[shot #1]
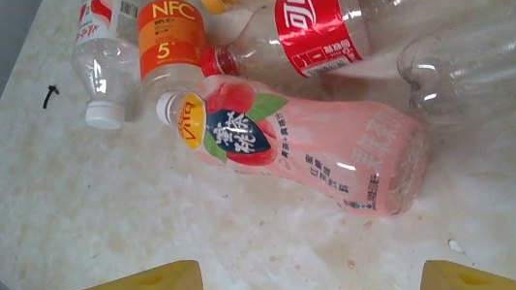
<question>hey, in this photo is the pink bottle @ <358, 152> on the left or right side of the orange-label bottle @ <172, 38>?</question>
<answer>Right.</answer>
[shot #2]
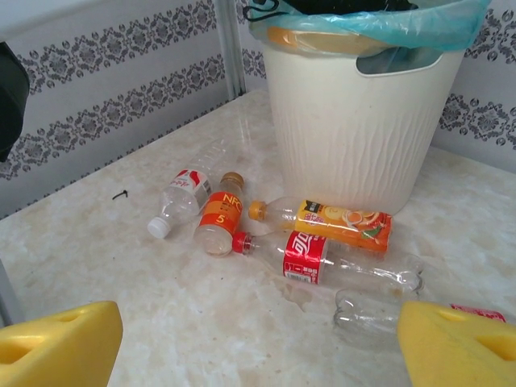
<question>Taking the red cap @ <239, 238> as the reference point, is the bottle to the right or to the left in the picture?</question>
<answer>Right.</answer>
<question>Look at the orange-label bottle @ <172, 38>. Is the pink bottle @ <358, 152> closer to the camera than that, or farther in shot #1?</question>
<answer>Closer.</answer>
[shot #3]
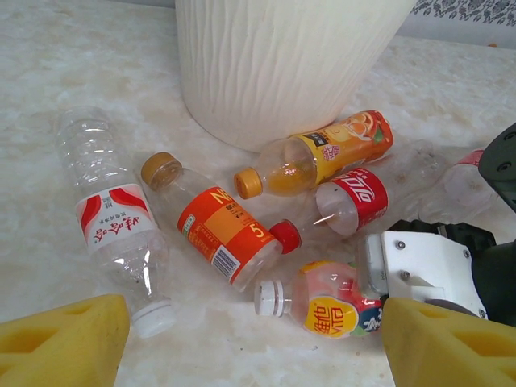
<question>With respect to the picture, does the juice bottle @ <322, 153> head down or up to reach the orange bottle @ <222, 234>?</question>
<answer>Down.</answer>
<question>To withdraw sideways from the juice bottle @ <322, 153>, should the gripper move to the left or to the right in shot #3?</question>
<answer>Left.</answer>
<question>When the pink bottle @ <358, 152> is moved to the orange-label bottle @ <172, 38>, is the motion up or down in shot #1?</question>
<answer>Up.</answer>
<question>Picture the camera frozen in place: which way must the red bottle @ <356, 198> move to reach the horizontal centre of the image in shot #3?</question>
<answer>Left.</answer>
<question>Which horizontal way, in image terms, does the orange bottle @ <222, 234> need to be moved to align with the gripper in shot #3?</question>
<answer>Right.</answer>
